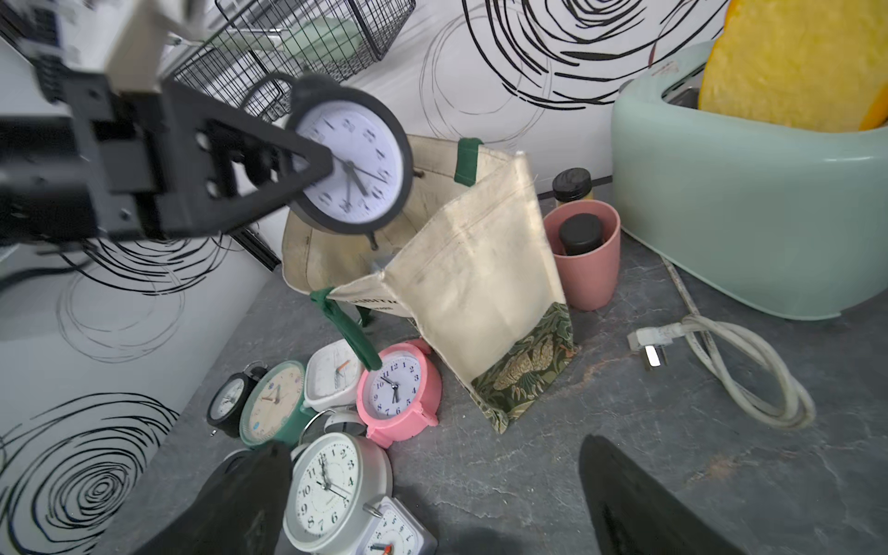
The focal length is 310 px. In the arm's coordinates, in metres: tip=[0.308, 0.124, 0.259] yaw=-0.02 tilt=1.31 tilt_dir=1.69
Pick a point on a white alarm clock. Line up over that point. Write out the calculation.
White alarm clock: pixel (334, 368)
Going straight down, the gripper lands: below the picture
Offset right in the picture ≈ -0.272 m
Offset up in the picture ≈ 0.211 m
Picture right, in the arm's axes = (cos(yaw), sin(yaw)) = (cos(-0.02), sin(-0.02)) = (1.000, -0.020)
Picture up, in the arm's axes = (-sin(yaw), cos(yaw)) = (0.020, 1.000)
Move = offset right × picture right + offset up × picture up = -0.272 × (1.000, -0.020) + 0.211 × (0.020, 1.000) = (-0.268, 0.216) m
New position = tip + move = (0.308, 0.124) + (-0.268, 0.216) = (0.040, 0.340) m
Distance to move = √((-0.268)² + 0.216²) = 0.344 m
Lined up before moving (within 0.02 m)? 0.344 ≥ 0.02, so no
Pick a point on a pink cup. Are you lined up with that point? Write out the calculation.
Pink cup: pixel (590, 270)
Going straight down, the gripper lands: below the picture
Offset right in the picture ≈ 0.088 m
Offset up in the picture ≈ 0.194 m
Picture right, in the arm's axes = (cos(yaw), sin(yaw)) = (cos(-0.02), sin(-0.02)) = (1.000, -0.020)
Picture up, in the arm's axes = (-sin(yaw), cos(yaw)) = (0.020, 1.000)
Move = offset right × picture right + offset up × picture up = 0.088 × (1.000, -0.020) + 0.194 × (0.020, 1.000) = (0.092, 0.192) m
New position = tip + move = (0.308, 0.124) + (0.092, 0.192) = (0.400, 0.316) m
Distance to move = √(0.092² + 0.192²) = 0.213 m
Lined up (within 0.02 m)? 0.213 ≥ 0.02, so no
